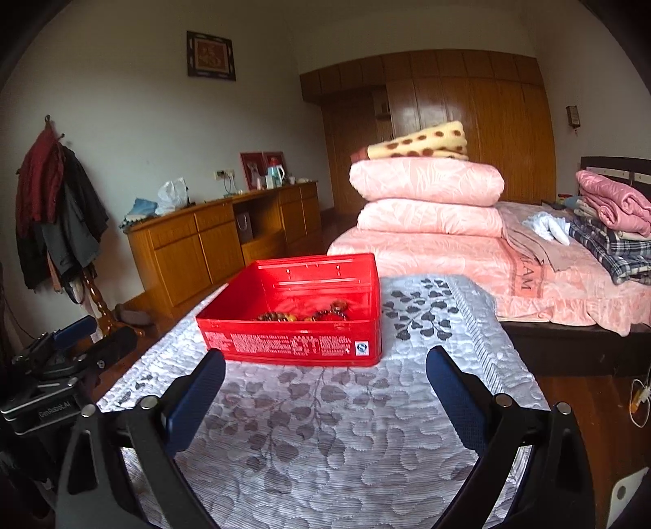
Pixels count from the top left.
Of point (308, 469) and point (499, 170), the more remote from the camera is point (499, 170).
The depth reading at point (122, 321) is 1.23 m.
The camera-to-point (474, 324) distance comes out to 0.32 m.
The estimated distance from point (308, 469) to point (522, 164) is 3.66 m.
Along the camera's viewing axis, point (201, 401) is 0.08 m out.
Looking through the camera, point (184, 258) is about 1.53 m away.
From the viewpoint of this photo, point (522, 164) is 2.23 m away.
